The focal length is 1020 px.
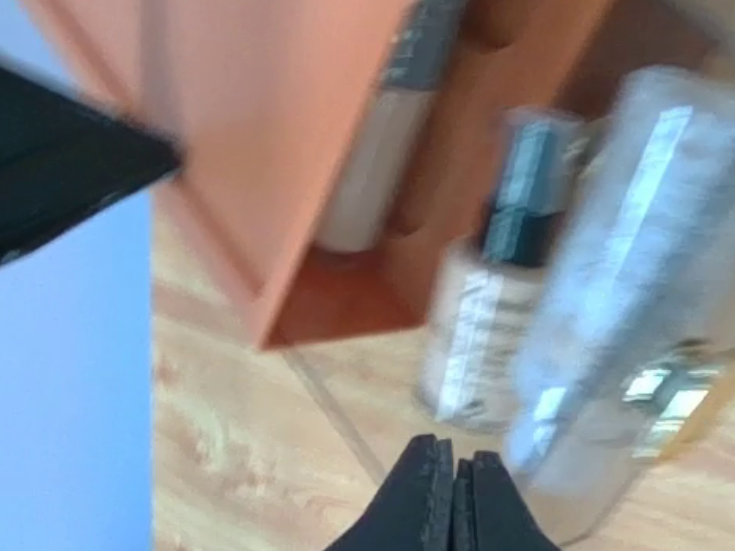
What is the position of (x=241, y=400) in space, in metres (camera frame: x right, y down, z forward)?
(-0.073, 0.075, 0.610)

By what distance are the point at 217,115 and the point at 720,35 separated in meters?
0.17

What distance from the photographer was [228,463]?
62.4cm

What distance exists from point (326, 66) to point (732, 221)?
0.12 metres

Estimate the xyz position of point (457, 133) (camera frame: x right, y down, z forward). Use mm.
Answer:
(31, -47, 342)

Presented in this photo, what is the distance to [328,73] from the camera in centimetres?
29.0

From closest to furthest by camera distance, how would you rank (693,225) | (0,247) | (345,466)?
(693,225) < (0,247) < (345,466)

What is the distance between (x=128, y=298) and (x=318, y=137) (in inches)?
17.01

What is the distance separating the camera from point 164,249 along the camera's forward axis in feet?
2.19

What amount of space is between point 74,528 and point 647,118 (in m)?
0.58

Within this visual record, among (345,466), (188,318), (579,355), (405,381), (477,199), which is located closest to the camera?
(579,355)

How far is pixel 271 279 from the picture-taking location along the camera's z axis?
1.019 feet

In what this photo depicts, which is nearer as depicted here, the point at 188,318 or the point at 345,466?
the point at 345,466

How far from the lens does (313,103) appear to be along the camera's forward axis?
296 mm

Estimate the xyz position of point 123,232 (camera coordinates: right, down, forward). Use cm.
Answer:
(-15.8, -2.7, 69.0)

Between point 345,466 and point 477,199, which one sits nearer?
point 477,199

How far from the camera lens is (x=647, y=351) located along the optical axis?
253 mm

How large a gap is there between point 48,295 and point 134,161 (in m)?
0.36

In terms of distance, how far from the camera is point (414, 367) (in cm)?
48.8

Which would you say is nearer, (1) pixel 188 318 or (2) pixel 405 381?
(2) pixel 405 381

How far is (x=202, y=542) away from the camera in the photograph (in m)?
0.66

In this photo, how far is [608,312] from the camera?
258 mm

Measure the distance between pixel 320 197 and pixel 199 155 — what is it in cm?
7.2
